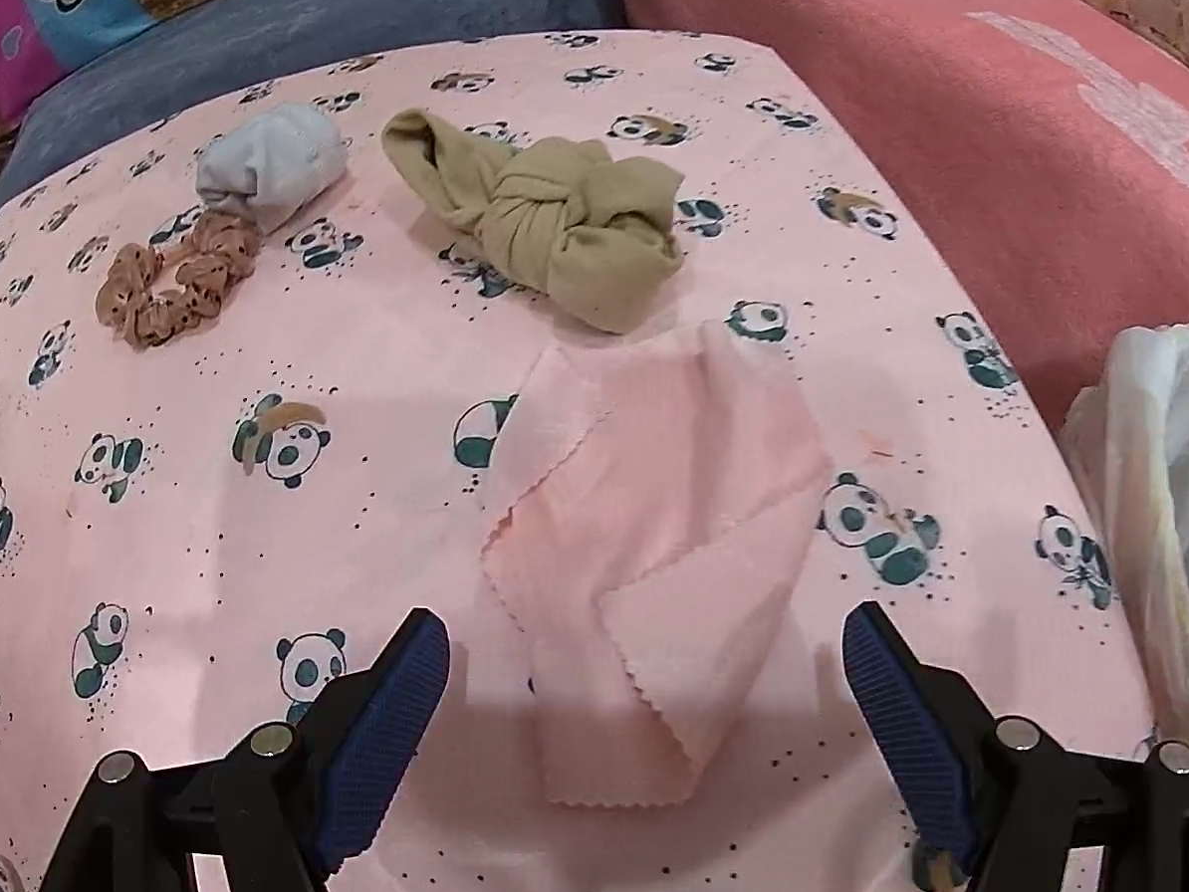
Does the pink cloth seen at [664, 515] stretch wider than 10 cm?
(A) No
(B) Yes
(A) No
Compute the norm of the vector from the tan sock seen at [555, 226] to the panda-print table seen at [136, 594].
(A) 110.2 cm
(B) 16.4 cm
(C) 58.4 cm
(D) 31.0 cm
(B) 16.4 cm
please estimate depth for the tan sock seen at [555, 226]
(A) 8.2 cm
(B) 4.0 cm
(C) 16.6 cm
(C) 16.6 cm
